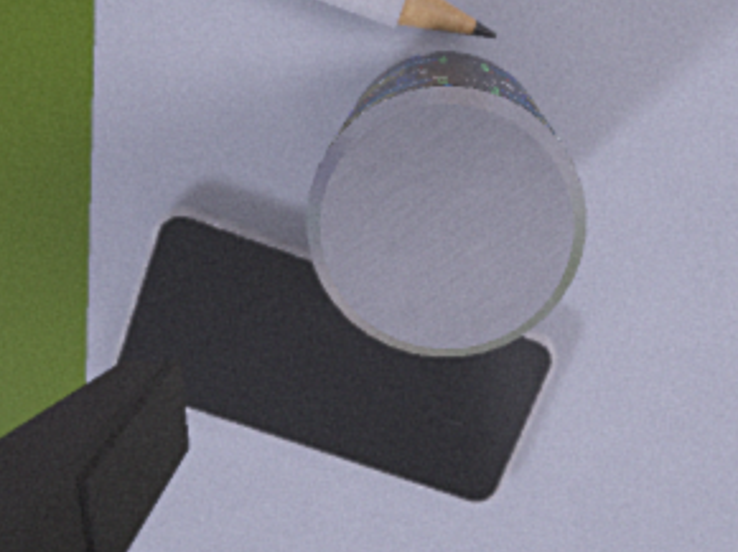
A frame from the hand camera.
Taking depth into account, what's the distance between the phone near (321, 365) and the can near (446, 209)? 0.142 metres
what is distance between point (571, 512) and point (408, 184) 0.206 metres
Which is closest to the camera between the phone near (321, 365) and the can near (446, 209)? The can
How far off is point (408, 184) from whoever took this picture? 0.246 metres
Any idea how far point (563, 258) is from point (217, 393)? 0.178 metres
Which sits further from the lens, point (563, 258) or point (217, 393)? Point (217, 393)
